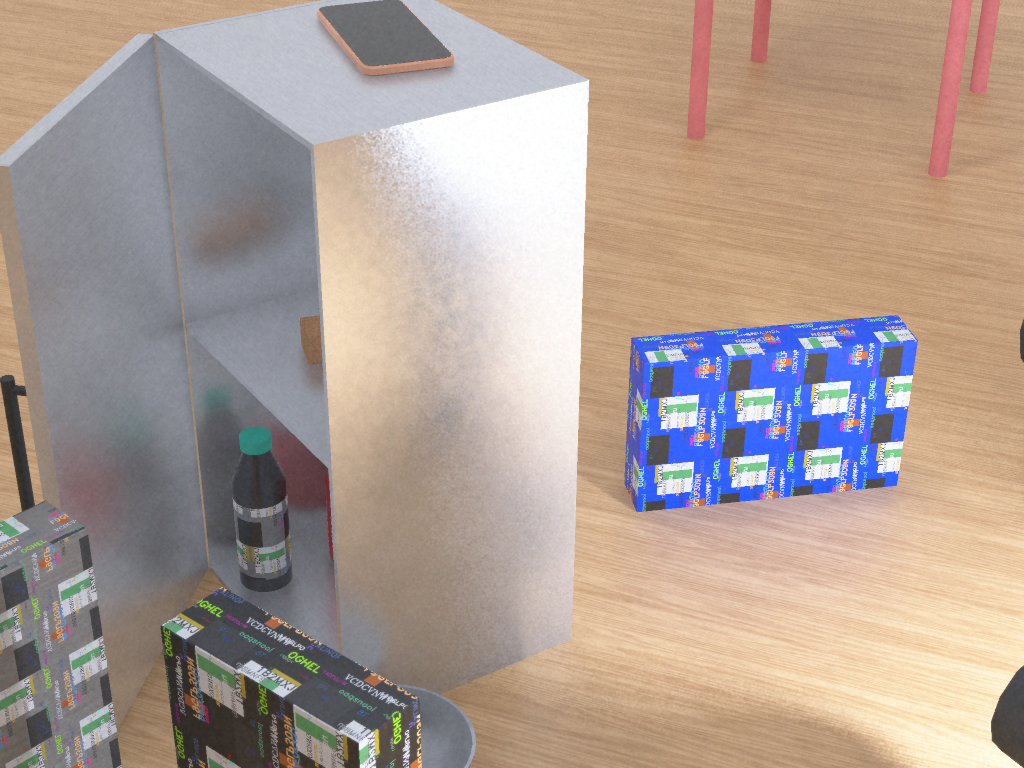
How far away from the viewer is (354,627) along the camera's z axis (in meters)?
1.469

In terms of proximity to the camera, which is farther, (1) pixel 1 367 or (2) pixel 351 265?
(1) pixel 1 367

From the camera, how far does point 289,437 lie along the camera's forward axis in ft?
5.599

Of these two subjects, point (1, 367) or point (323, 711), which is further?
point (1, 367)

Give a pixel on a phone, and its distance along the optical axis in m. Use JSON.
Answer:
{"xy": [384, 37], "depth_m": 1.414}

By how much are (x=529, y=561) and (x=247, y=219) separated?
0.404m

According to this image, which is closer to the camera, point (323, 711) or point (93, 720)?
point (323, 711)

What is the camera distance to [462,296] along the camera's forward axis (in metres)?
1.376

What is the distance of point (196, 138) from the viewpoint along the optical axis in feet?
4.938

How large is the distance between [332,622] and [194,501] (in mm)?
178

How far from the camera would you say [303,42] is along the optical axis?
142.7 centimetres

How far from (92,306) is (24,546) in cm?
22.0

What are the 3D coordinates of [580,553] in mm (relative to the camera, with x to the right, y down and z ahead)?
(70, 173, 1755)

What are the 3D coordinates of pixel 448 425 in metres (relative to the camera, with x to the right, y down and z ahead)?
(-0.053, 0.034, 1.428)

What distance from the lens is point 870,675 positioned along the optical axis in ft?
5.226

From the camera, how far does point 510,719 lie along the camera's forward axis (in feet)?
5.045

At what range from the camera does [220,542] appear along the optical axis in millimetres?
1715

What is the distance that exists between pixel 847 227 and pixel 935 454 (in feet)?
1.941
